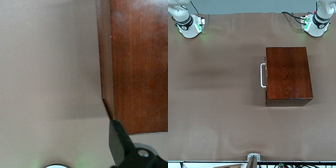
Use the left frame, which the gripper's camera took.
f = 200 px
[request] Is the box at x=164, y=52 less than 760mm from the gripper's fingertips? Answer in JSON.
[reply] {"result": true}
